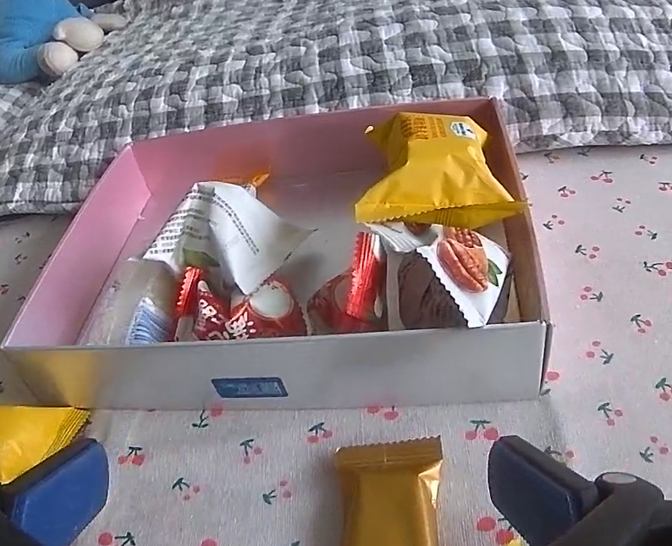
Operator: Between the spot at (x=190, y=223) and the spot at (x=493, y=416), which is at greater depth?
Robot: The spot at (x=190, y=223).
Operator: Is it the spot at (x=307, y=135) or the spot at (x=74, y=46) that's closer to the camera?
Robot: The spot at (x=307, y=135).
Operator: Tell me the distance between the spot at (x=307, y=135) and the spot at (x=321, y=168).
Robot: 2.5 cm.
Operator: I want to know how far the spot at (x=619, y=171) is from the spot at (x=74, y=46).
Robot: 60.4 cm.
Operator: Checking: how far is the spot at (x=619, y=171) from my camera right now?
Robot: 37.2 cm.
